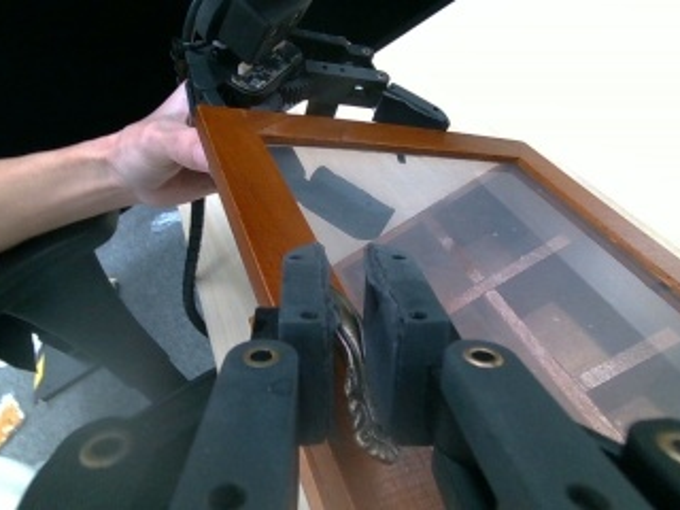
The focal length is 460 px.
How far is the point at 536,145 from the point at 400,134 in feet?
0.51

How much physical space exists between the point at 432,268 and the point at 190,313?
0.980 ft

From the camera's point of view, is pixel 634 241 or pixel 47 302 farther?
pixel 47 302

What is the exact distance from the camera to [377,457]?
94 millimetres

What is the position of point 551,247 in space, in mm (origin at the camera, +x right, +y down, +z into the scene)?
(102, -4, 232)

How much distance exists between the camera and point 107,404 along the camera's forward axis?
159.1cm

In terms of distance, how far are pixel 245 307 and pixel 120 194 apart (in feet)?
0.43

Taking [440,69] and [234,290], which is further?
[440,69]

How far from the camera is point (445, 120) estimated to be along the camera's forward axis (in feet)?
0.88

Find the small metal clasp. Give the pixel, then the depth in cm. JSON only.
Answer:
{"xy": [362, 392], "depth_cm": 10.2}

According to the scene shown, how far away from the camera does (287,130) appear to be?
0.22 metres

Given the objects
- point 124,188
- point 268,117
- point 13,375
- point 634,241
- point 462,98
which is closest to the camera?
point 268,117

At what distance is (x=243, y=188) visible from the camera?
17.5 centimetres

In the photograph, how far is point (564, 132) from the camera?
356mm

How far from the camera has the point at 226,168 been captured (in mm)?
180

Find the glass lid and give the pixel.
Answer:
(447, 228)

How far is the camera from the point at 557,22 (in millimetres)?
427

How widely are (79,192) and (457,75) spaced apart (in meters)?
0.35

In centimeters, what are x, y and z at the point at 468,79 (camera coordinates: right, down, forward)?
(11.6, -16.0, 43.2)
